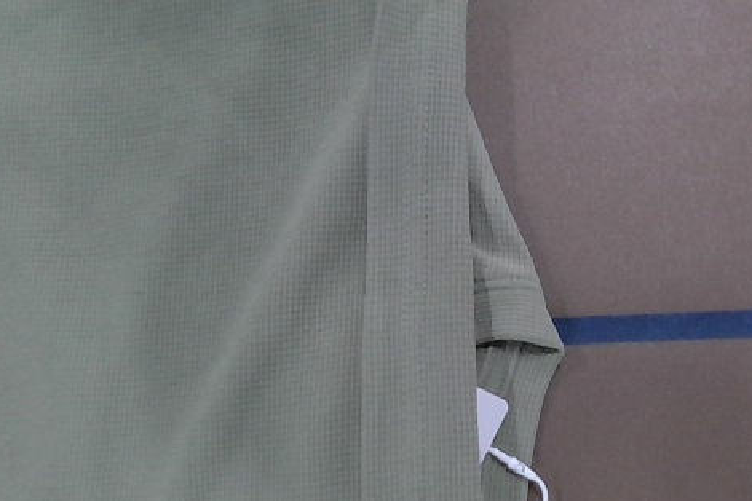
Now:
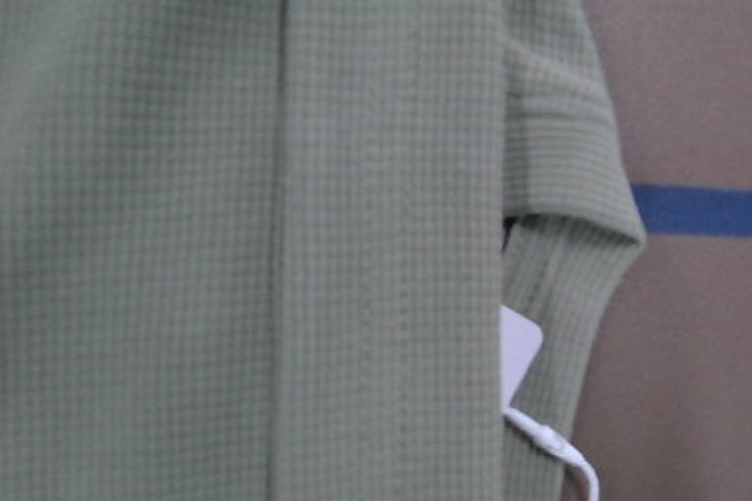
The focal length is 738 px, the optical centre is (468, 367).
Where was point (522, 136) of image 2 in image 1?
[487, 300]
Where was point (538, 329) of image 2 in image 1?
[506, 402]
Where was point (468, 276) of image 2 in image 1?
[454, 376]
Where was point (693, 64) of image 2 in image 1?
[588, 248]
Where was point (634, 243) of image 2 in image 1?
[557, 351]
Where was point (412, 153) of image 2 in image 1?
[425, 316]
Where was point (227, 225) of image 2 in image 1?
[338, 359]
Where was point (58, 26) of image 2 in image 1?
[266, 274]
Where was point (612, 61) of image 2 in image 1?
[538, 253]
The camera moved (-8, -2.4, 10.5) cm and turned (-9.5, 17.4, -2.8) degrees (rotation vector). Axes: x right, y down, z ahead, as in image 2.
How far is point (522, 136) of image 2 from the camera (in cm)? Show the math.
In image 1: (487, 300)
Lens distortion: small
Without the rotation = (487, 300) rotated by (9.5, -17.4, 2.8) degrees = (261, 163)
Parallax in x = 261 − 522 = -261 px
Pixels from centre = 261 − 468 = -207 px
Depth = (focal length × move right − pixels from centre × move ahead) / parallax = (738 × (-8) − (-207) × 10.5) / (-261) = (-5904 − (-2173.5)) / (-261) = -3730.5 / (-261) = 14.3 cm
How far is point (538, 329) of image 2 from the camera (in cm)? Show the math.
In image 1: (506, 402)
Lens distortion: small
Without the rotation = (506, 402) rotated by (9.5, -17.4, 2.8) degrees = (278, 274)
Parallax in x = 278 − 538 = -260 px
Pixels from centre = 278 − 468 = -190 px
Depth = (focal length × move right − pixels from centre × move ahead) / parallax = (738 × (-8) − (-190) × 10.5) / (-260) = (-5904 − (-1995)) / (-260) = -3909 / (-260) = 15.0 cm
